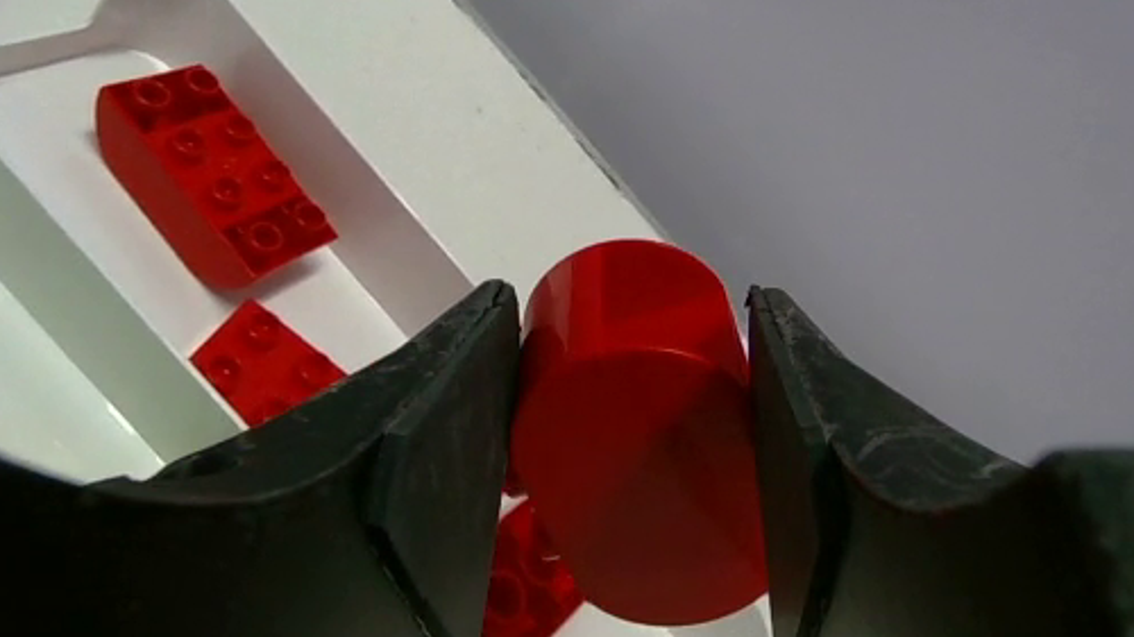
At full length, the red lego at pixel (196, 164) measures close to 6.0 cm.
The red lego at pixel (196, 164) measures 3.5 cm across.
